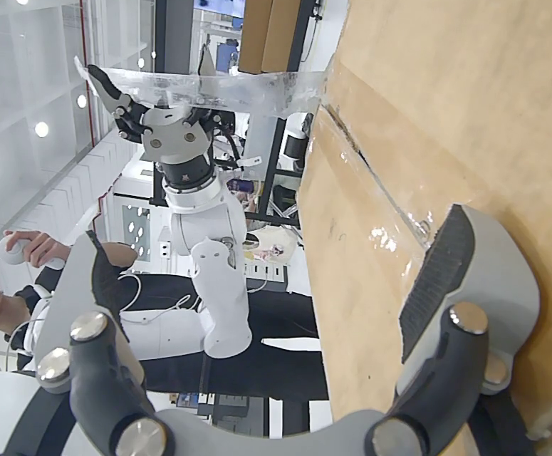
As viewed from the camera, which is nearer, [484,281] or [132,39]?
[484,281]

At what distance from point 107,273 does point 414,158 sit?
12.7 centimetres

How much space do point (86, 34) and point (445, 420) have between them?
5.693 meters

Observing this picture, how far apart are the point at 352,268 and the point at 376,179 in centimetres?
5.5

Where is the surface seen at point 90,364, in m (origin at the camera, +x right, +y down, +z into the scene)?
(-0.039, 0.029, 0.074)

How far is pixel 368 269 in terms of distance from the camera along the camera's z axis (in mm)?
186

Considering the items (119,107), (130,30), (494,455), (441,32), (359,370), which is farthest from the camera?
(130,30)

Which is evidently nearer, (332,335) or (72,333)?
(72,333)

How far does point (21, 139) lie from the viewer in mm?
4104

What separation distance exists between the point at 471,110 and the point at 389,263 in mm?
79

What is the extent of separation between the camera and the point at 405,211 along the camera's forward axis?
154 mm

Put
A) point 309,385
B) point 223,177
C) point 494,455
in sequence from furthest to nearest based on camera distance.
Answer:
point 309,385 → point 223,177 → point 494,455

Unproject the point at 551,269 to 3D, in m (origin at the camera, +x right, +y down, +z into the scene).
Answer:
(0.065, 0.011, 0.080)

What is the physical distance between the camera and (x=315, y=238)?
0.286 metres

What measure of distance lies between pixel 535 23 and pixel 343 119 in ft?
0.543

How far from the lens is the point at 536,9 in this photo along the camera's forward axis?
8.6 centimetres

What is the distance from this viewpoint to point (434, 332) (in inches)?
3.08

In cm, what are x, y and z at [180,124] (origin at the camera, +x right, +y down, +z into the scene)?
(-10.9, -10.8, 36.8)

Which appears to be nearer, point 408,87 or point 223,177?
point 408,87

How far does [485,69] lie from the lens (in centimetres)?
10.7

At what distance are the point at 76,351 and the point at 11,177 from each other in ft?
16.990

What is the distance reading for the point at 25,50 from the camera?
380.4 cm

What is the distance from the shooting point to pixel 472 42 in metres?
0.114
